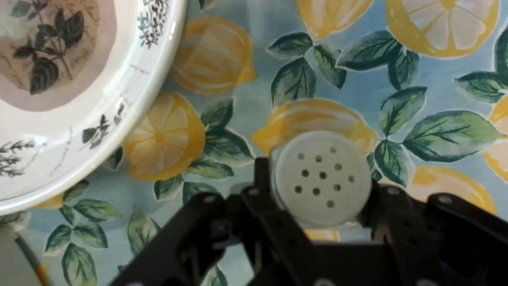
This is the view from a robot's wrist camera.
Teleop here, how wide is the shaker so I can set the jaws, in millimetres?

It's about 47 mm across.

Can you tell how far the floral bowl is from the camera, in millimetres?

Somewhere near 185 mm.

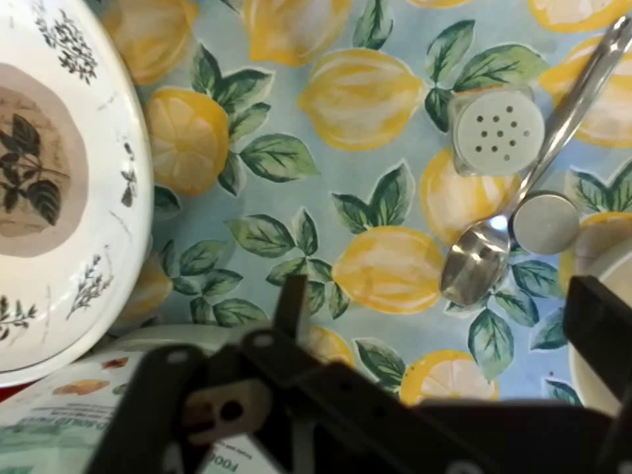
Teleop here, how wide is the small round grey disc so I can set the jaws, in millimetres?

It's about 44 mm across.

Can you tell how far the small round grey disc is from the camera, in millimetres?

Somewhere near 323 mm.

